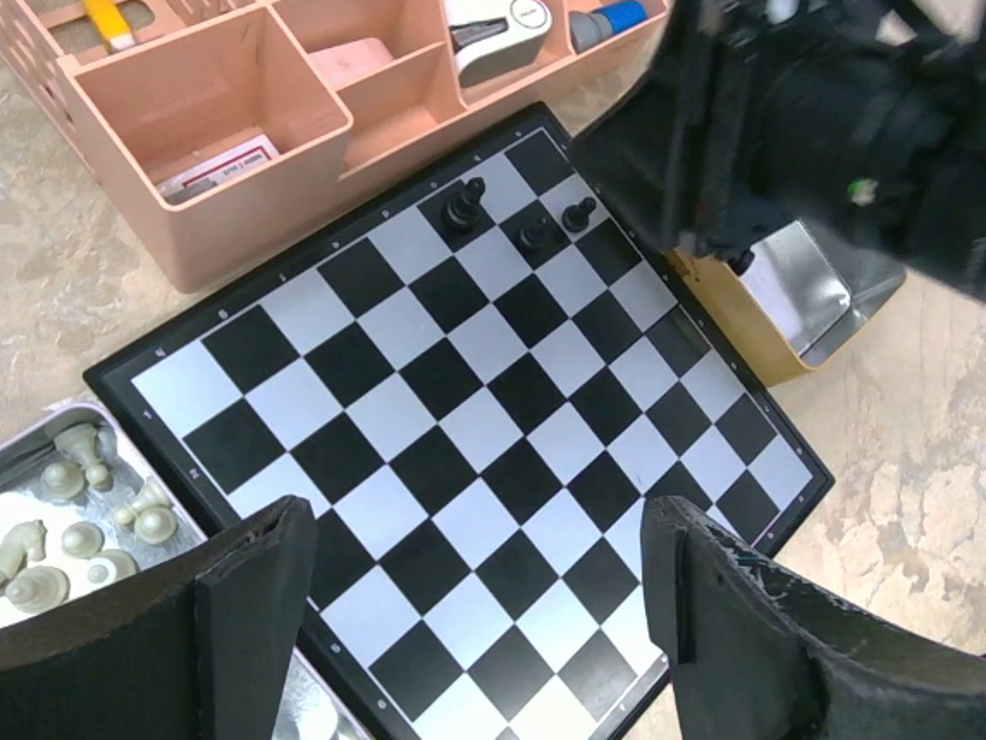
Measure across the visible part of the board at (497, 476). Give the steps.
Real size ~ 27.8 cm
Opposite edges: (311, 238), (660, 684)
Size in pixels = sqrt((660 - 311)**2 + (684 - 238)**2) = 566 px
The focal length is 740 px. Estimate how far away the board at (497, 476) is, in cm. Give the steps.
Depth = focal length * real size / size in pixels = 740 * 27.8 / 566 = 36.3 cm
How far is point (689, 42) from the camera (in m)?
0.23
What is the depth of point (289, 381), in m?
0.34
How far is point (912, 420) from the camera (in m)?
0.49
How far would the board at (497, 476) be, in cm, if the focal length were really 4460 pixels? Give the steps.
Depth = focal length * real size / size in pixels = 4460 * 27.8 / 566 = 219.1 cm
